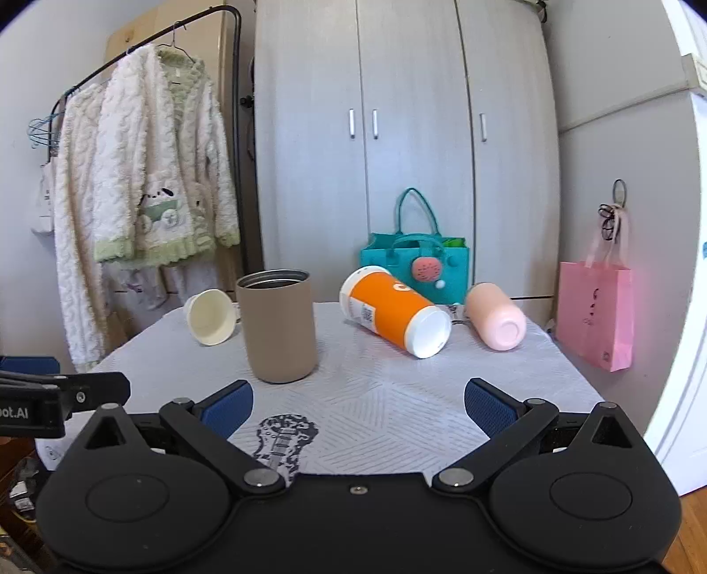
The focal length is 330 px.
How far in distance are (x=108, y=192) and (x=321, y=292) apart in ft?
2.351

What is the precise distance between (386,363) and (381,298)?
0.079 meters

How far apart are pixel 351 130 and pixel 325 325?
2.381ft

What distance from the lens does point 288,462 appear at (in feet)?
0.714

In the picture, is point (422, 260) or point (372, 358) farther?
point (422, 260)

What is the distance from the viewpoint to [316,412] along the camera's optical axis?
0.901ft

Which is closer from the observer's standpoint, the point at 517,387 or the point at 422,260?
the point at 517,387

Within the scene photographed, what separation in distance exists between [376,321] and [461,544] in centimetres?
35.1

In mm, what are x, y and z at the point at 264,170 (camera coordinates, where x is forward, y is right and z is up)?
(948, -291, 435)

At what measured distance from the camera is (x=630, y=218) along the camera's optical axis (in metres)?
0.611

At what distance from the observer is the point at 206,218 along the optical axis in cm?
87.6

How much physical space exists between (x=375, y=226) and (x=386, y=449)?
85.7 cm

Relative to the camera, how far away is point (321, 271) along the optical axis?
1.053m

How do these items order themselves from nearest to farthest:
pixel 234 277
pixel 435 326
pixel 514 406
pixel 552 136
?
pixel 514 406
pixel 435 326
pixel 552 136
pixel 234 277

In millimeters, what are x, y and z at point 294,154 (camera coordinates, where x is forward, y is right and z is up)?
(932, -193, 477)

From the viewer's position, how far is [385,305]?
38.0 cm

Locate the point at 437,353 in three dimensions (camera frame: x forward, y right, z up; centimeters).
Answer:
(37.1, 9.3, -5.2)

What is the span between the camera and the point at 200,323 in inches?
15.76

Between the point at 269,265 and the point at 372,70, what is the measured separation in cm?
72.1

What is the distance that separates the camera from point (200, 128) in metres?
0.795

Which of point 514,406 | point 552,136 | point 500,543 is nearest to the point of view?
point 500,543

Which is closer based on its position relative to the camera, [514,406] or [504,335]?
[514,406]

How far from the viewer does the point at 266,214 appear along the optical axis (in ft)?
3.263
